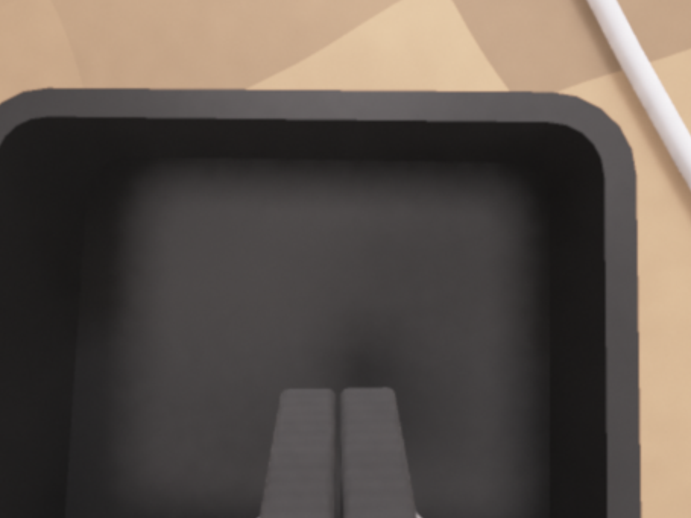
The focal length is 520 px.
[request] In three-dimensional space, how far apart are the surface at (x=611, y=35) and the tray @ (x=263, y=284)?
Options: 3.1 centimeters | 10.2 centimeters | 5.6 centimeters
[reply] 10.2 centimeters
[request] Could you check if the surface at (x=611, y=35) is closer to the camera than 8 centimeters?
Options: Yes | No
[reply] No
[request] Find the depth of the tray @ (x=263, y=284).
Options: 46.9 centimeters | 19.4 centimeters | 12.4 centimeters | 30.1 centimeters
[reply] 12.4 centimeters
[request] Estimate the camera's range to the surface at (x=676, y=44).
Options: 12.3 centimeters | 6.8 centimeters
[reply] 12.3 centimeters
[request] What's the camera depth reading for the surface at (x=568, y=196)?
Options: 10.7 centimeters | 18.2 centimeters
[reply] 10.7 centimeters
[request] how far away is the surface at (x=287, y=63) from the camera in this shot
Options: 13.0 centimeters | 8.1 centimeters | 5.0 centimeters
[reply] 13.0 centimeters
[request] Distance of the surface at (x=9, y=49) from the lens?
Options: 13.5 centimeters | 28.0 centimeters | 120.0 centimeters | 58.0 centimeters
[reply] 13.5 centimeters
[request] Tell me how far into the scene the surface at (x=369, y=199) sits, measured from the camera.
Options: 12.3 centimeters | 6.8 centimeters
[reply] 12.3 centimeters
